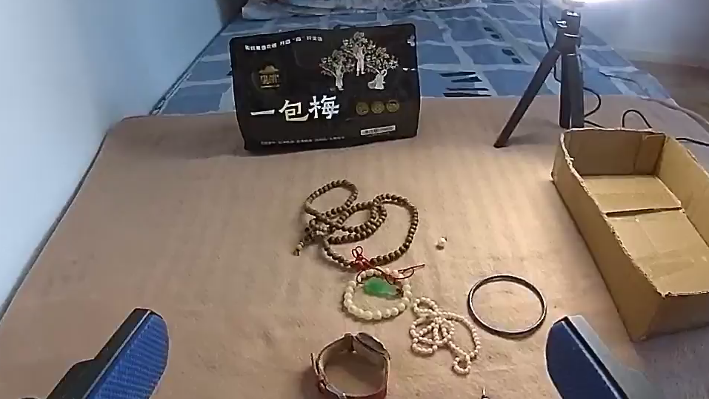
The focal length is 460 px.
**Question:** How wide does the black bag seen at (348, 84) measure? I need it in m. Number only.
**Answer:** 0.147

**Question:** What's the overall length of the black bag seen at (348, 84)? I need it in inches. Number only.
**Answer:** 9.2

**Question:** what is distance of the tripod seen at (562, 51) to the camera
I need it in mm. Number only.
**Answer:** 490

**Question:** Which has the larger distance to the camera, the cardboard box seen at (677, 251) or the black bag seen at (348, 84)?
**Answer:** black bag

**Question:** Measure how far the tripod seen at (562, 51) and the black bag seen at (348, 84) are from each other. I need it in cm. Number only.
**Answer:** 26.9

